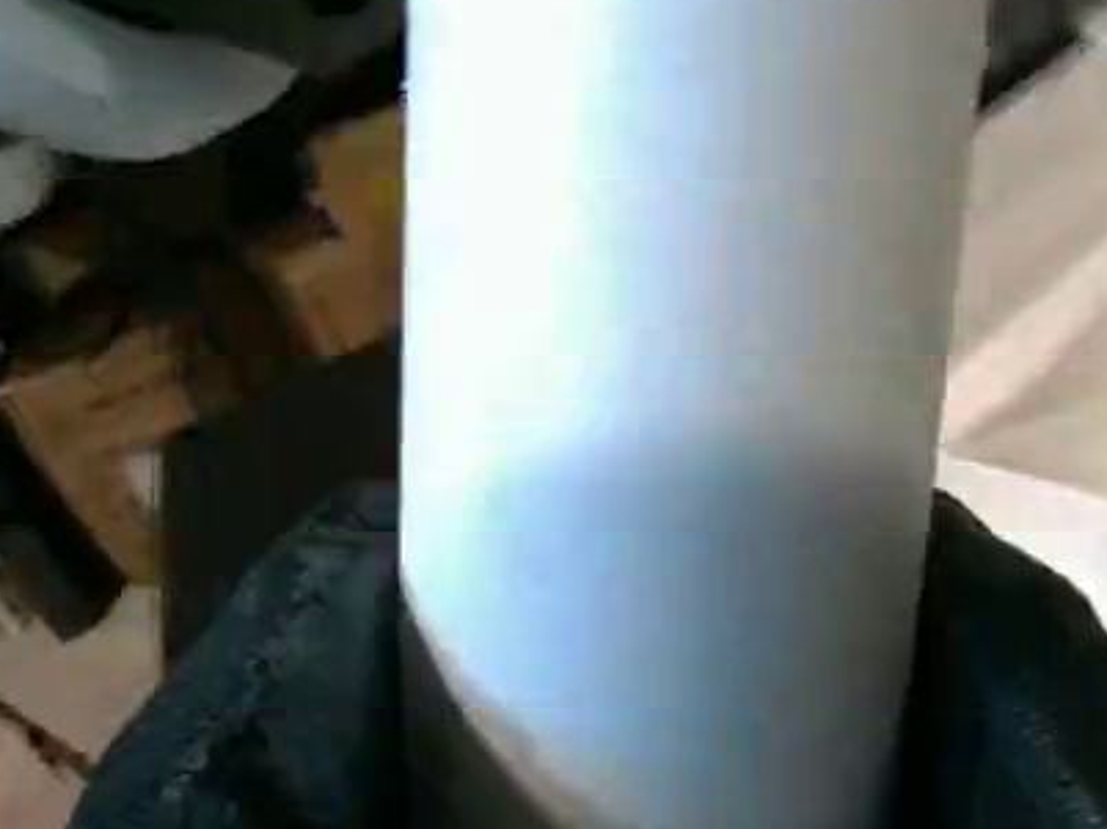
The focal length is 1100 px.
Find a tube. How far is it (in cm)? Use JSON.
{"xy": [700, 1], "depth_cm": 6.6}
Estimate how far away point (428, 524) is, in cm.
8.0
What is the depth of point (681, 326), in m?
0.069
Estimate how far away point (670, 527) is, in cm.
7.2
